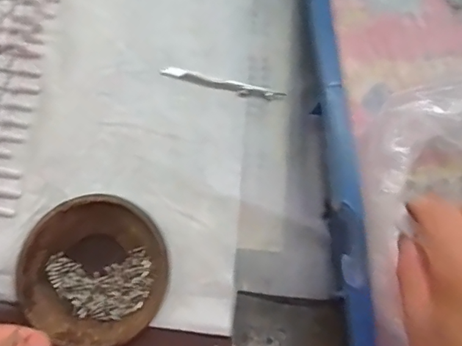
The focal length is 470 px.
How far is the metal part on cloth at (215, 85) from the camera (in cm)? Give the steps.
Edges: (160, 70), (284, 98)
Actual size ≈ 11.2 cm
Size in the image = sqrt((284 - 160)^2 + (98 - 70)^2) = 127 px
Depth = focal length * actual size / size in the image = 470 * 11.2 / 127 = 41.4 cm
